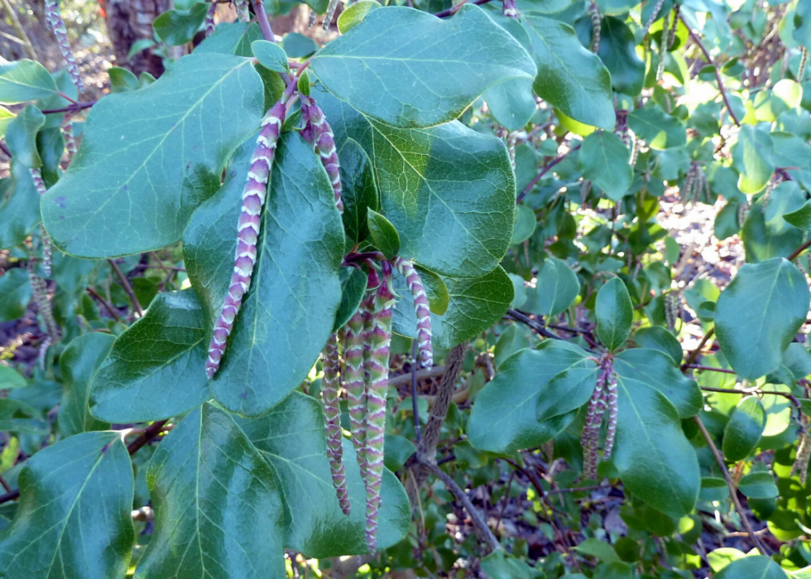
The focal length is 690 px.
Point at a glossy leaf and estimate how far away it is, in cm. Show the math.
Location: (275, 282)
Edge pixels: (258, 413), (285, 135)
Size in pixels = √((285 - 258)² + (413 - 135)²) = 279 px
Real size ≈ 7.4 cm
Depth = focal length × real size / size in pixels = 690 × 7.4 / 279 = 18.3 cm
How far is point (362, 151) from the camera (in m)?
0.203
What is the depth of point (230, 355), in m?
0.183
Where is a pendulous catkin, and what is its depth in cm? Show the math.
Location: (247, 231)
Edge pixels: (213, 375), (285, 94)
Size in pixels = √((285 - 213)² + (375 - 94)²) = 290 px
Real size ≈ 7.5 cm
Depth = focal length × real size / size in pixels = 690 × 7.5 / 290 = 17.8 cm
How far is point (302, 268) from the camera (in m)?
0.183
